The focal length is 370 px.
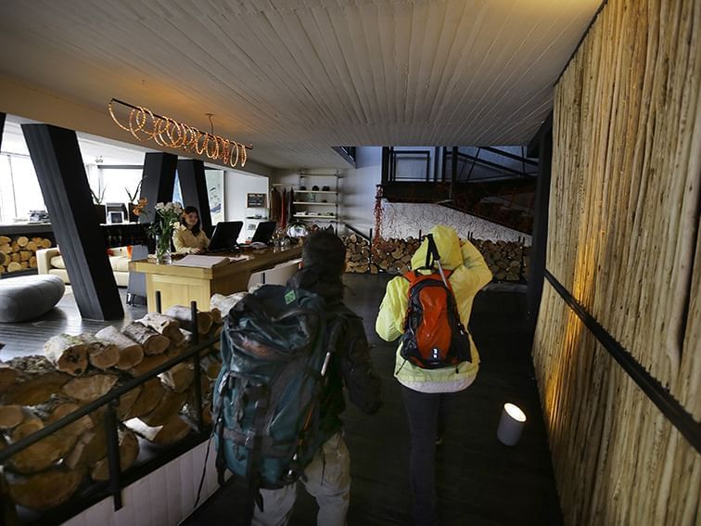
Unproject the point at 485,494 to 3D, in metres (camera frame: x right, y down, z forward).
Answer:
(0.73, 1.26, 2.03)

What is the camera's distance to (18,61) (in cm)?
310

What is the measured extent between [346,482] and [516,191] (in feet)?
24.4

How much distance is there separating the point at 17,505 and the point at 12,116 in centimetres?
402

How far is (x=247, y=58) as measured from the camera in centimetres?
290

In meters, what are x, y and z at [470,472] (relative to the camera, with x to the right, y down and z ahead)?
(0.71, 1.24, 2.20)

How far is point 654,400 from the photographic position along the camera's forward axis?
1.12m

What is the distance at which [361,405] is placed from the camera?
1.33m

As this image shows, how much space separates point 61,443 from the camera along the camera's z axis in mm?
1457

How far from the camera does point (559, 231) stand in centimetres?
299

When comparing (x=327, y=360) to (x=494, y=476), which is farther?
(x=494, y=476)

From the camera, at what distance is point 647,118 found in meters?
1.37

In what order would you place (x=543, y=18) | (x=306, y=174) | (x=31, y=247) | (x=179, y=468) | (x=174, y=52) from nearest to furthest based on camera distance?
(x=179, y=468) → (x=543, y=18) → (x=174, y=52) → (x=31, y=247) → (x=306, y=174)

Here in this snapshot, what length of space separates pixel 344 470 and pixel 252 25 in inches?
101

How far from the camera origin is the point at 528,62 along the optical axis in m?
2.91

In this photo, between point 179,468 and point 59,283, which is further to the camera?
point 59,283

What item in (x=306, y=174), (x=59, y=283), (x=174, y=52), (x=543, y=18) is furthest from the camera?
(x=306, y=174)

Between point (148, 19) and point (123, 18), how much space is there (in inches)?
5.9

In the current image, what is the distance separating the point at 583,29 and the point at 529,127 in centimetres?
290

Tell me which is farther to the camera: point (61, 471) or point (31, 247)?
point (31, 247)

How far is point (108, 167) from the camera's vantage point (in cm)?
1060

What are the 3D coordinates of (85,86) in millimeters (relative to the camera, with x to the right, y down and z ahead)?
(-2615, -1740, 3682)

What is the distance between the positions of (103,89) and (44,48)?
0.97 m
